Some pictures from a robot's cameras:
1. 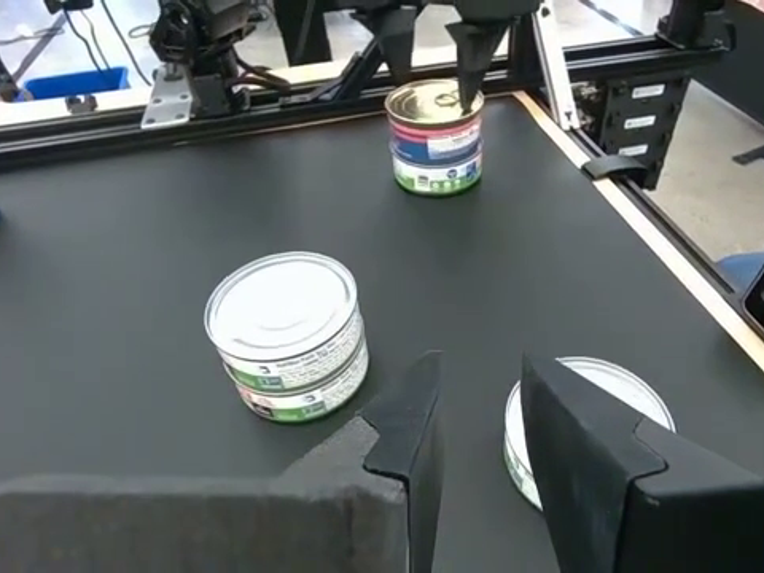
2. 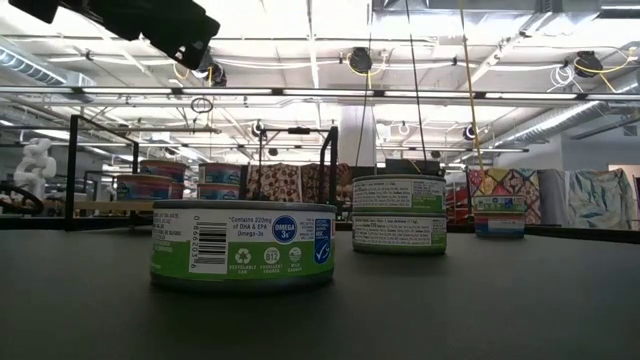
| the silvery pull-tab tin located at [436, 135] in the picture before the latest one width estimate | 8.0cm |
